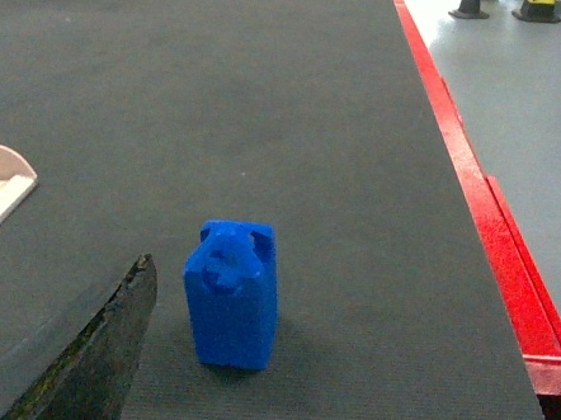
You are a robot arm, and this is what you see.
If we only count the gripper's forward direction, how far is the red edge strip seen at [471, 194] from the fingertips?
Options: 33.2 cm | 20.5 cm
33.2 cm
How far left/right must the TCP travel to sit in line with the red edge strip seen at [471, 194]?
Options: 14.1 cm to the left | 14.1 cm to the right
14.1 cm to the right
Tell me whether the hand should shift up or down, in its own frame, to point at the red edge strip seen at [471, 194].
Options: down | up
down
